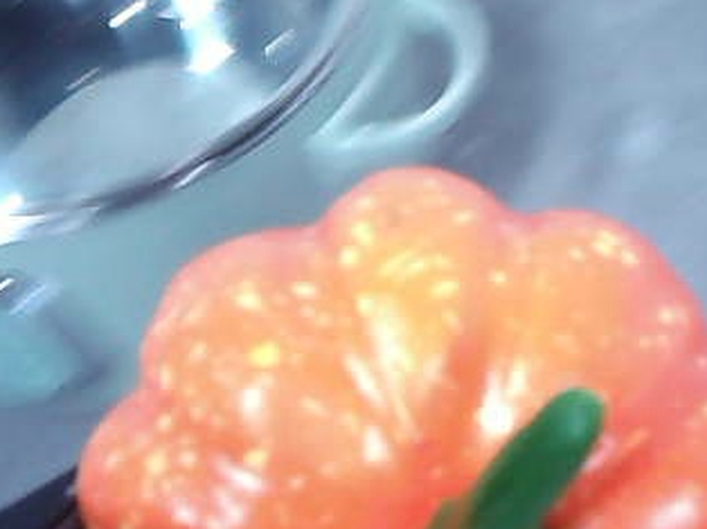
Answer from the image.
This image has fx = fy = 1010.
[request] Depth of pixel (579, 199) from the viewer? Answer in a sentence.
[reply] As far as I can tell, pixel (579, 199) is 44.0 centimetres from the camera.
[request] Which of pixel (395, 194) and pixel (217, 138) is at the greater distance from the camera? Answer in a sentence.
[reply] Checking pixel (395, 194) against pixel (217, 138), the farther from the camera turns out to be pixel (217, 138).
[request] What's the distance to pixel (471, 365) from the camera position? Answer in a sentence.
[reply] Pixel (471, 365) appears at a camera distance of 9.5 centimetres.
